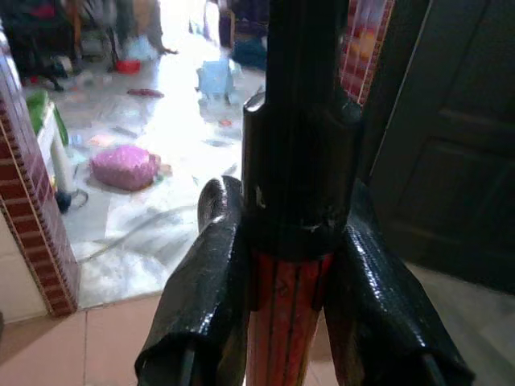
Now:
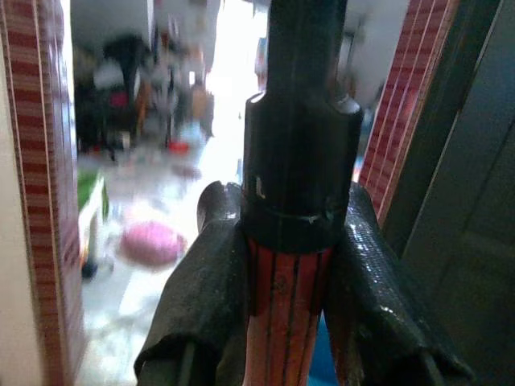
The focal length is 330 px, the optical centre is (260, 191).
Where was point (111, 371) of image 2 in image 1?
[111, 290]
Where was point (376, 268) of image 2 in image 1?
on the gripper
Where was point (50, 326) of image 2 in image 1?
[38, 254]
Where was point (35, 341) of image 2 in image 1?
[27, 270]
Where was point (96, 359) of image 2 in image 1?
[94, 281]
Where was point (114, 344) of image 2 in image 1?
[108, 265]
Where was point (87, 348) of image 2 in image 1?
[81, 271]
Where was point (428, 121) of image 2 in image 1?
out of view
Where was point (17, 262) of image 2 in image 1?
out of view
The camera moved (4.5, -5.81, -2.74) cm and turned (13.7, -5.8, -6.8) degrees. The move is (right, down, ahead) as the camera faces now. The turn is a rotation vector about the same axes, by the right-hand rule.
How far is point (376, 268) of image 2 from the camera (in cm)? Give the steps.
Same point in image 1: it moves with the camera, so can't triangulate
Depth by eye ≈ 6.2 cm
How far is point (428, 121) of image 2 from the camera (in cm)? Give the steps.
Same point in image 1: out of view, so can't triangulate
Depth by eye ≈ 84.7 cm
